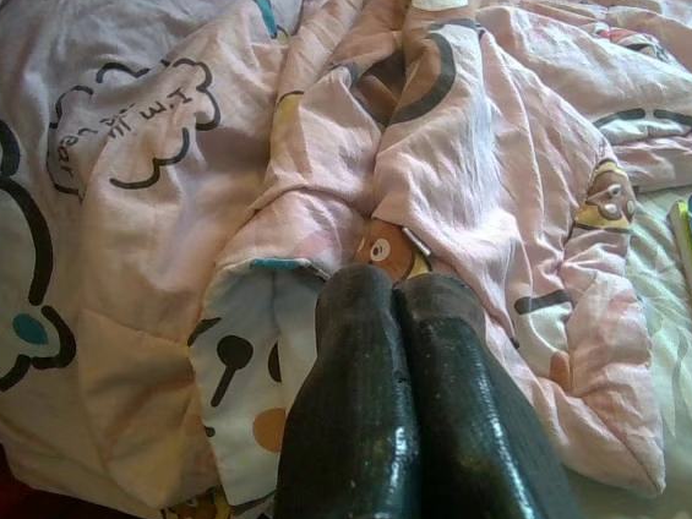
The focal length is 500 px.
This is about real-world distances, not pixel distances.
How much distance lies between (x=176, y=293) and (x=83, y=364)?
0.08 metres

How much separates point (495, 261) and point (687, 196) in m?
0.28

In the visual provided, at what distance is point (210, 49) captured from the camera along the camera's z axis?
0.36 meters

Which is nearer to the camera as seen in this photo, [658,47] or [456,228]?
[456,228]

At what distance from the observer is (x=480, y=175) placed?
323 mm

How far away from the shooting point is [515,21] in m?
0.48

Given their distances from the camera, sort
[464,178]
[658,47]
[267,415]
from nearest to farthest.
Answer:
[267,415] → [464,178] → [658,47]

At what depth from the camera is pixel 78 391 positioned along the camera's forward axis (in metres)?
0.31

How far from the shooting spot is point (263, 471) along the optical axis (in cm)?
27.0

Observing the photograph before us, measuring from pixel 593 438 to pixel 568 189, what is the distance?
0.630 ft

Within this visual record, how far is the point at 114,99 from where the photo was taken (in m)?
0.35

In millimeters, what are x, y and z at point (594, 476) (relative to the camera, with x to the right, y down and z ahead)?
(134, 117, 260)

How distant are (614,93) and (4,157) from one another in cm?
50.7

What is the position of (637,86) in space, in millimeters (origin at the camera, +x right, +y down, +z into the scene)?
(277, -165, 464)

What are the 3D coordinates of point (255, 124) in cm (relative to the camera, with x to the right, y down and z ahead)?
(-6.4, -9.5, 34.5)

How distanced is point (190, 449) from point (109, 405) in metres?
0.06

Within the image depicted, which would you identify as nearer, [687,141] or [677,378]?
[677,378]

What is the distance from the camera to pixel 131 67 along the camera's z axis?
14.31 inches

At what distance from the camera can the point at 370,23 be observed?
1.241ft

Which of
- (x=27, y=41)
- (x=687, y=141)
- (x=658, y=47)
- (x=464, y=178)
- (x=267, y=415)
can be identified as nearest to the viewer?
(x=267, y=415)

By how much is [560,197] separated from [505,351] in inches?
5.99

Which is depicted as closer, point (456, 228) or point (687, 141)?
point (456, 228)

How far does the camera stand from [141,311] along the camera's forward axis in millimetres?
291
